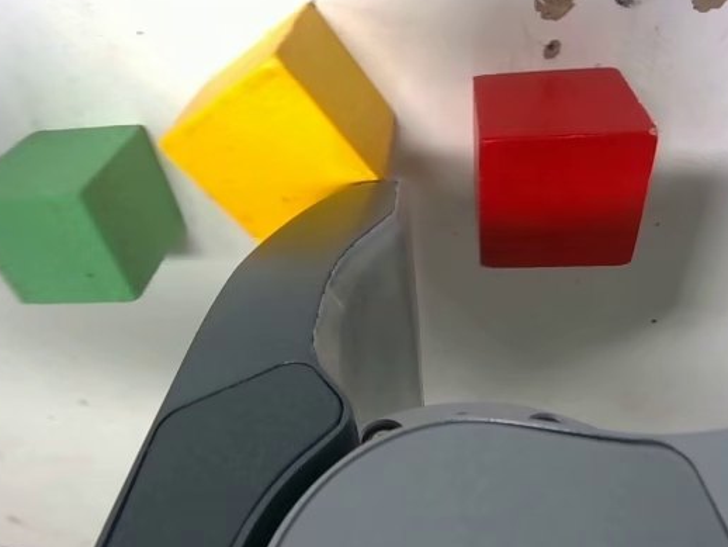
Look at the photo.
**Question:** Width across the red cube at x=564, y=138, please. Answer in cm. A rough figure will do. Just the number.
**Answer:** 4

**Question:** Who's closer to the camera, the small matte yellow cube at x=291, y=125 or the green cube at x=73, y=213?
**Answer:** small matte yellow cube

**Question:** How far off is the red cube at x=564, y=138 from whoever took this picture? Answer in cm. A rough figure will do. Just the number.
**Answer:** 12

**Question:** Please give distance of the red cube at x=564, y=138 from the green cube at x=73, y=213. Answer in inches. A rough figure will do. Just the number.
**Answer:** 5

